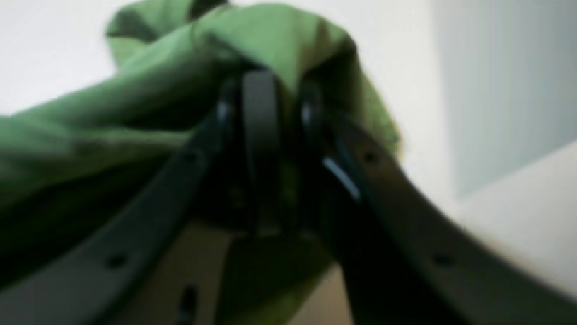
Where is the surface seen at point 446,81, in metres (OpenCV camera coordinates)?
(0.120, -0.062, 0.291)

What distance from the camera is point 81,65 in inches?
11.44

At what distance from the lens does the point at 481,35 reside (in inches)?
11.98

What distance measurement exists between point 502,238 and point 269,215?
0.699 feet

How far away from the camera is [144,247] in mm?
62

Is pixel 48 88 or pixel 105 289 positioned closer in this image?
pixel 105 289

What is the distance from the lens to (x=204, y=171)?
82mm

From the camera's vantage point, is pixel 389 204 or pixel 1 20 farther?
pixel 1 20

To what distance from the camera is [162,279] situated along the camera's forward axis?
2.46 inches

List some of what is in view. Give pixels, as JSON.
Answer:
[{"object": "fabric", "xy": [43, 154]}]

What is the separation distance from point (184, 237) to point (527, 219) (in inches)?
10.23

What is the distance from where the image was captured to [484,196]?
0.265m

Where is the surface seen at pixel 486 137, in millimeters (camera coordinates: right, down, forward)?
(142, -19, 278)

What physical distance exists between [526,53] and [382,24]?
11.4 centimetres

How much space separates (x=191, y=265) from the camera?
0.249ft

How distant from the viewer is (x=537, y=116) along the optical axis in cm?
28.3

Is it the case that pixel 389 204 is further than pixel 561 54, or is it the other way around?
pixel 561 54

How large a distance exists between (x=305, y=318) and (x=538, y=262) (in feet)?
0.500
